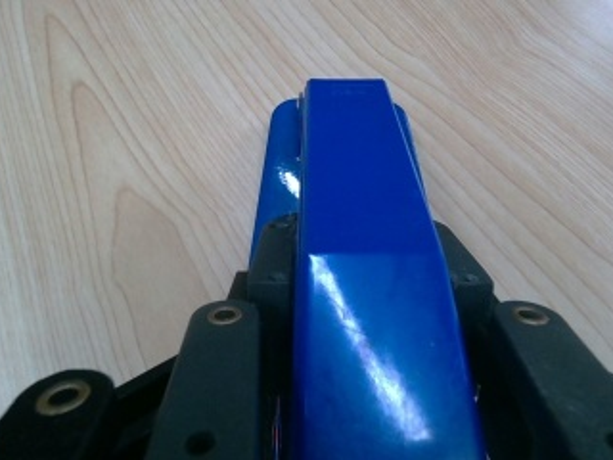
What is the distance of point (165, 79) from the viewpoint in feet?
0.556

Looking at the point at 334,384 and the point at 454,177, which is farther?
the point at 454,177

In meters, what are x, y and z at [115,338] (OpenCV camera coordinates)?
(-0.053, 0.030, 0.117)

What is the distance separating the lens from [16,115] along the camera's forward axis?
15.9 cm

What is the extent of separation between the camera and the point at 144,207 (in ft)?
0.454

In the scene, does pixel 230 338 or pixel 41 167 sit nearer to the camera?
pixel 230 338

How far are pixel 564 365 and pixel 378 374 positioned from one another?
0.087ft

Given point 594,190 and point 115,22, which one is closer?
point 594,190

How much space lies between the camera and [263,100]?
16.4cm

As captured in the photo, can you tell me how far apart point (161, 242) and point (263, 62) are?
9.0 cm

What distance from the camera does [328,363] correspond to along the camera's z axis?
6.5cm

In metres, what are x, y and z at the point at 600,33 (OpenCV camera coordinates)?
(0.138, -0.092, 0.189)

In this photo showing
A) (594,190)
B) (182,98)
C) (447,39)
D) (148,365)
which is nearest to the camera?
(148,365)

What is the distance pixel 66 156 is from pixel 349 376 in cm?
13.4

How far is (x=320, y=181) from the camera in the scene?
0.087 metres

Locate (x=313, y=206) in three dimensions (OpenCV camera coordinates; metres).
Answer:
(0.001, -0.005, 0.082)

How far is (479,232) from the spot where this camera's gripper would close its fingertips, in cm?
5.0

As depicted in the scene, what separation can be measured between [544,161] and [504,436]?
118 millimetres

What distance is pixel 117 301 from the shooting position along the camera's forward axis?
0.122 m

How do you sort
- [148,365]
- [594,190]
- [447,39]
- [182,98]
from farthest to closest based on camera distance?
[447,39] > [182,98] > [594,190] > [148,365]

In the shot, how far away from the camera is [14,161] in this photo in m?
0.148

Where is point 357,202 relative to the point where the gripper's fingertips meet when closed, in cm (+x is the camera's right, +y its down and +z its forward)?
(-0.2, -1.2, -2.9)

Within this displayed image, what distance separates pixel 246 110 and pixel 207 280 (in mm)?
71

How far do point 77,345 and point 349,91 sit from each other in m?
0.104

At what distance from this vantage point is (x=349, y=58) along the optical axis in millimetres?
177

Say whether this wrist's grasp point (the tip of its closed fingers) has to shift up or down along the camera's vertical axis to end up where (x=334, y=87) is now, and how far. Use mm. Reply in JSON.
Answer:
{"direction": "up", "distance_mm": 48}

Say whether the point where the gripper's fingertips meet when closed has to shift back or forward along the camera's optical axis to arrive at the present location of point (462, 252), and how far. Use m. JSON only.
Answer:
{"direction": "back", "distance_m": 0.026}
